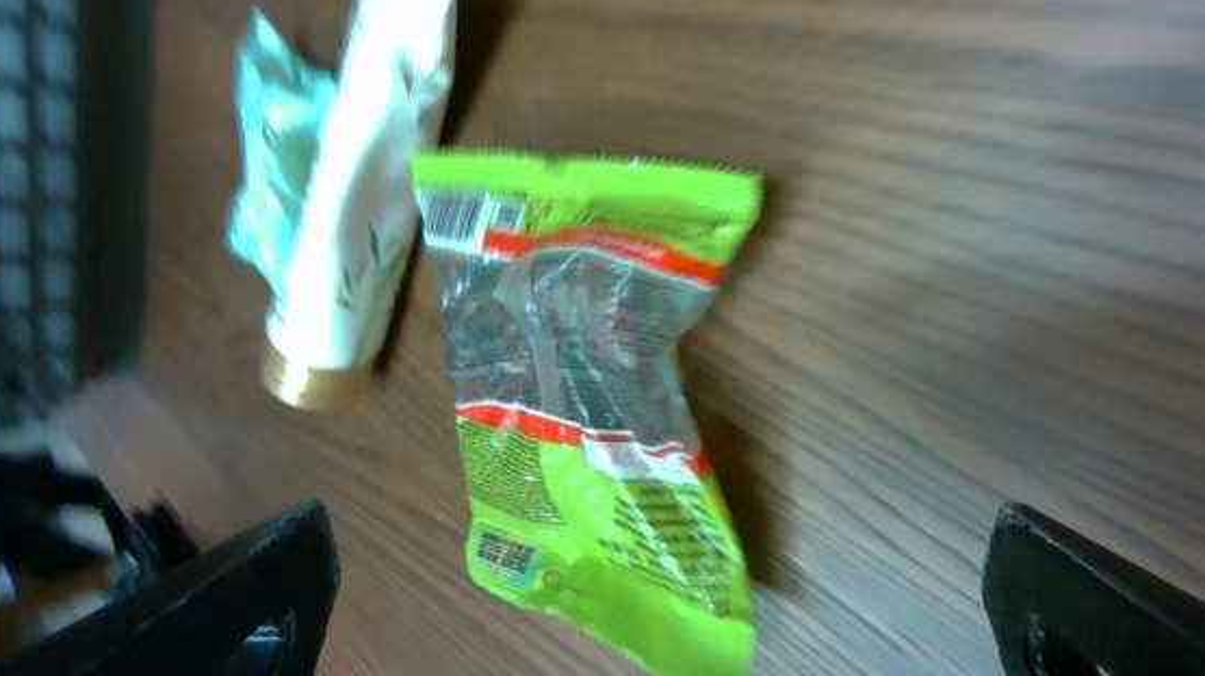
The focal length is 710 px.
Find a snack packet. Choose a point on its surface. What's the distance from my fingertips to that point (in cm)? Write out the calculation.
Where the fingertips would meet: at (655, 541), depth ≈ 9.5 cm
Snack packet: at (584, 243), depth ≈ 21.0 cm
Forward = object depth − fingertip depth = 21.0 − 9.5 = 11.5 cm
Right of the fingertips ≈ -2.1 cm
Down from the fingertips ≈ -4.7 cm
Distance = √(forward² + right² + down²) = √(11.5² + (-2.1)² + (-4.7)²) = 12.6 cm
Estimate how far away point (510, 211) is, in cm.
24.2
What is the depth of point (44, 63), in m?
0.406
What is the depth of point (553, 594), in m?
0.263
